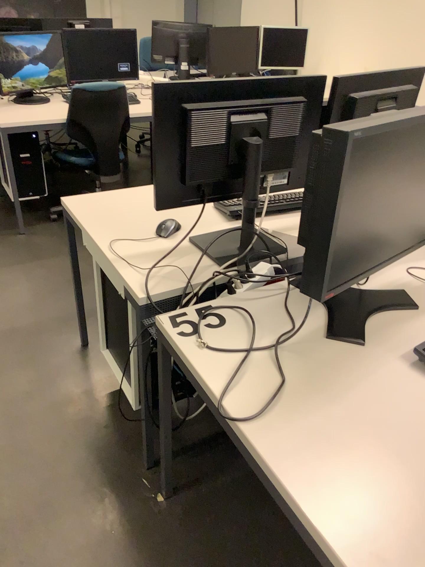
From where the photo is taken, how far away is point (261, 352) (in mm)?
1106

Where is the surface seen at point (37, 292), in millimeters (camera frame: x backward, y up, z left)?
(-2590, -83, 958)

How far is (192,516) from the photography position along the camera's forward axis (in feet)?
4.96

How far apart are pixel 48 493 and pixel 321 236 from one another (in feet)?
4.14

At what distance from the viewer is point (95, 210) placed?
1.76 meters

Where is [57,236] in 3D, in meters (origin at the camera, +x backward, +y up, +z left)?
(-3.20, 0.27, 1.05)

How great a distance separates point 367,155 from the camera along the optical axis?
96 centimetres

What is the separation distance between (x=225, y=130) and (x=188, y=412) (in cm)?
92

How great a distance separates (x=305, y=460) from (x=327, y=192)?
500 mm

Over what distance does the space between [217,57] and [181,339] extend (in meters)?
3.38

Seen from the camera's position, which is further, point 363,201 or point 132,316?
point 132,316

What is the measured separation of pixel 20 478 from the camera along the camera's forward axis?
1607 mm

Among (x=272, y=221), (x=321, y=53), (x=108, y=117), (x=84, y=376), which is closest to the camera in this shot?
(x=272, y=221)

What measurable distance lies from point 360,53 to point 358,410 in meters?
3.91

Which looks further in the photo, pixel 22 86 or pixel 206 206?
pixel 22 86

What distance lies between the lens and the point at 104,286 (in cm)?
171

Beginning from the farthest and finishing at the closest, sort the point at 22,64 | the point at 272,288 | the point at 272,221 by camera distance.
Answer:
the point at 22,64, the point at 272,221, the point at 272,288

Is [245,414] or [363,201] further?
[363,201]

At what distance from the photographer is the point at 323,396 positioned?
3.25ft

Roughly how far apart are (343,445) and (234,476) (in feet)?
2.85

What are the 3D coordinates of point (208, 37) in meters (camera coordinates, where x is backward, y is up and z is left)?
(-3.88, 1.98, 0.03)

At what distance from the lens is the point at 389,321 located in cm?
123

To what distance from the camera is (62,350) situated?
85.9 inches
